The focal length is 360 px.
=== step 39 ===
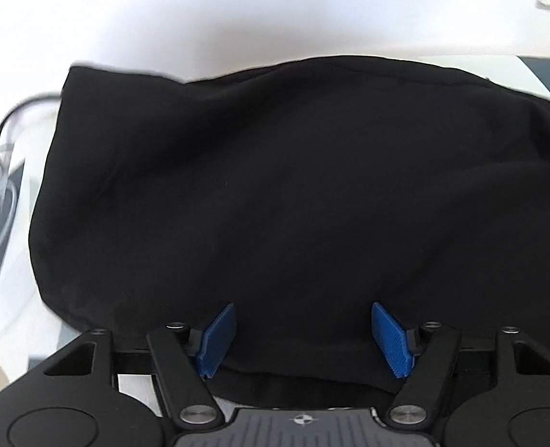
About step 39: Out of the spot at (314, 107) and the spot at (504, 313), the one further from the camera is the spot at (314, 107).
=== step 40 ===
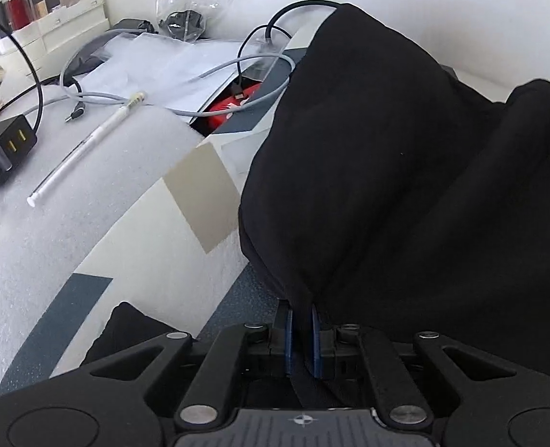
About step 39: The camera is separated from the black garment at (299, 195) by 19 centimeters.
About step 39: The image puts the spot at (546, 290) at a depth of 15 centimeters.
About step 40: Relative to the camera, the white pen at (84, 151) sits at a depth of 24 centimeters.
